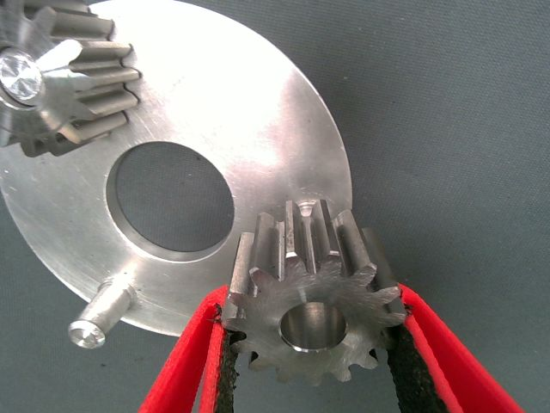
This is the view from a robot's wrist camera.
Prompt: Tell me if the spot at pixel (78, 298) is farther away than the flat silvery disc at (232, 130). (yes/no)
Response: Yes.

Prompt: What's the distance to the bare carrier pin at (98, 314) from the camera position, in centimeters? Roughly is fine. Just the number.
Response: 13

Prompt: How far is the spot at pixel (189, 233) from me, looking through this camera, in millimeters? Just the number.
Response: 136

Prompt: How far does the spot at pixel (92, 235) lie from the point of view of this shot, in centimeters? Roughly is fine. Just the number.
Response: 13

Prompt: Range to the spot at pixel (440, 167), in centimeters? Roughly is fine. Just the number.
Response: 12

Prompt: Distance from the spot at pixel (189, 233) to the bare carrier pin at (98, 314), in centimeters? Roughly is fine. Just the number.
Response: 5

